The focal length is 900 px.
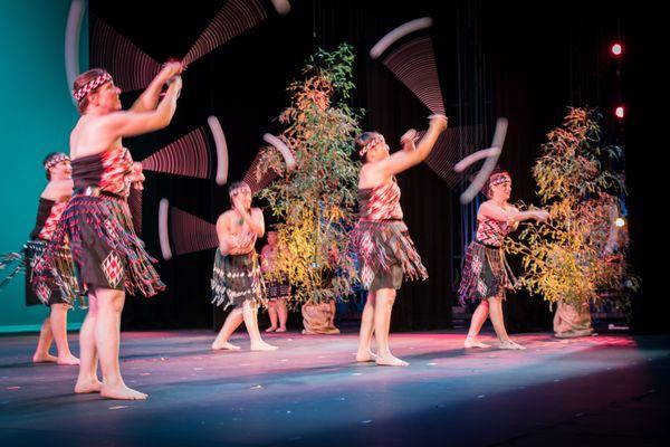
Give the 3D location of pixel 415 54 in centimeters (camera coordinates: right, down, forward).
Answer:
(98, -205, 1089)

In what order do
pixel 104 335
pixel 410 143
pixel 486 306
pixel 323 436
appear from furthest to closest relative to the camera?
pixel 486 306
pixel 410 143
pixel 104 335
pixel 323 436

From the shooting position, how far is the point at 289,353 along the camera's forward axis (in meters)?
7.07

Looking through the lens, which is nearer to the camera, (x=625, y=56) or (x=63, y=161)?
(x=63, y=161)

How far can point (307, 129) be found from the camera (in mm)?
10859

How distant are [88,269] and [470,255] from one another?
4.14 m

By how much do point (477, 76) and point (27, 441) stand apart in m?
8.59

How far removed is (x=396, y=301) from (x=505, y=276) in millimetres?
3533

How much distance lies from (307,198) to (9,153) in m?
3.55

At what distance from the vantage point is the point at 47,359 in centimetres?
649

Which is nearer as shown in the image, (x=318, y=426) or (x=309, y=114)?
(x=318, y=426)

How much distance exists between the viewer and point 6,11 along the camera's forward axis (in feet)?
35.1

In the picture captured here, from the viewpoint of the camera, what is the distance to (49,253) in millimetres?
4684

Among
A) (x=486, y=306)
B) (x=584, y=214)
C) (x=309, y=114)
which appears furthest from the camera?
(x=309, y=114)

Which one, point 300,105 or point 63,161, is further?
point 300,105

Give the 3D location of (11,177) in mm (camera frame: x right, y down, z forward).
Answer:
(-3814, -547, 10602)

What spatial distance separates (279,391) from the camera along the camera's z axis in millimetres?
4406

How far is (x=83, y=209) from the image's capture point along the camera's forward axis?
420 cm

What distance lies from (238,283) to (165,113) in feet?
12.2

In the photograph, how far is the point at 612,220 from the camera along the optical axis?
9.05 m

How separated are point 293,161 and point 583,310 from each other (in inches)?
150

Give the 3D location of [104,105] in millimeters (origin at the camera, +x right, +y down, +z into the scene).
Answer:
(-1102, -563, 4293)

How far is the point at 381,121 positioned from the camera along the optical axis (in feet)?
35.3
